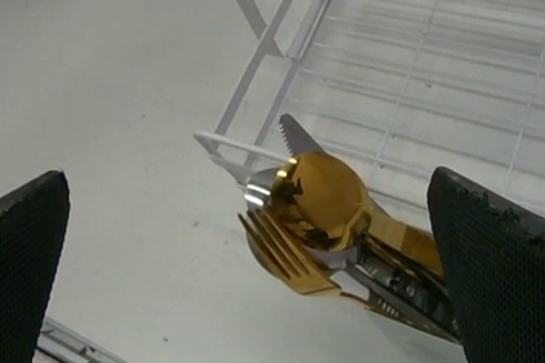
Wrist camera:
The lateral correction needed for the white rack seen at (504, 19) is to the right.
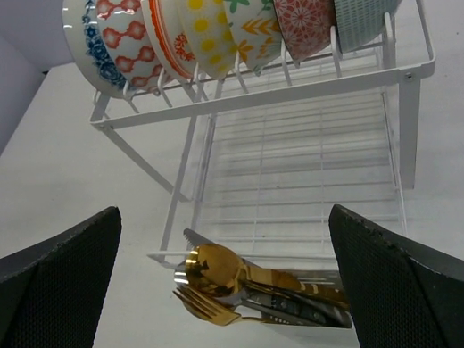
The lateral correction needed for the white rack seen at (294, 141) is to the right.
